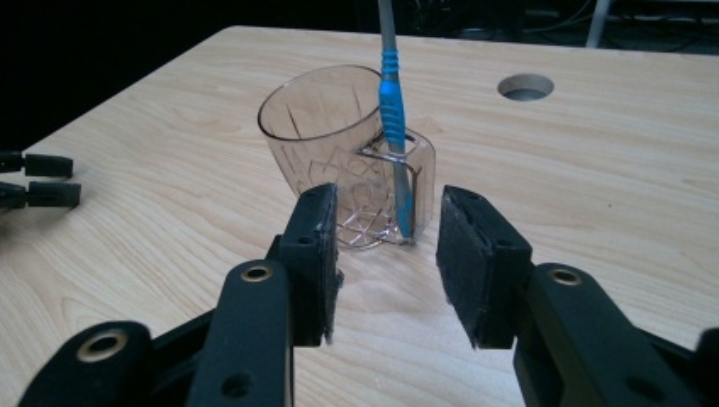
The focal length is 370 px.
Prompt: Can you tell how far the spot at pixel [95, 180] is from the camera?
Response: Around 0.401 meters.

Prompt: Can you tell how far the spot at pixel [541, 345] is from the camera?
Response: Around 0.068 meters.

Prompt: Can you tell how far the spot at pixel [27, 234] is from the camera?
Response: Around 0.357 meters.

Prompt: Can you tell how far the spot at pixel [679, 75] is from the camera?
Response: Around 0.317 meters.

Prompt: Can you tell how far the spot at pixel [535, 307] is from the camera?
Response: Around 0.068 meters.

